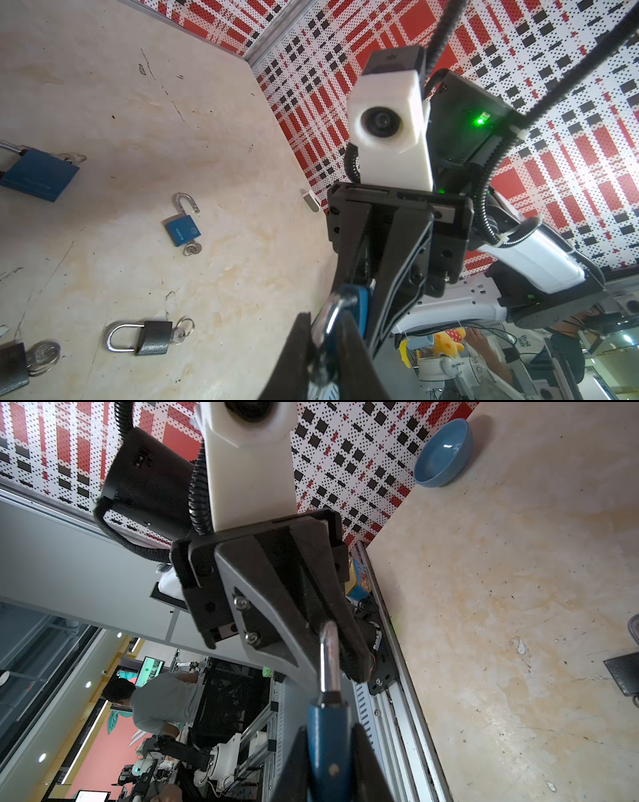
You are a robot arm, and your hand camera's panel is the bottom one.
Operator: Is the camera closer to point (366, 603) than to the blue padlock located at (329, 771)?
Robot: no
Operator: Tell me the distance from the viewpoint to point (522, 734). (Unit: m) Tell me briefly.
Robot: Around 0.257 metres.
Operator: How far back from the lens is point (470, 625) (m)? Tell me briefly.
Robot: Approximately 0.346 metres.
Operator: Work out how far point (138, 603) is from the camera's viewpoint. (Unit: m) Tell me briefly.
Robot: Roughly 0.823 metres from the viewpoint.
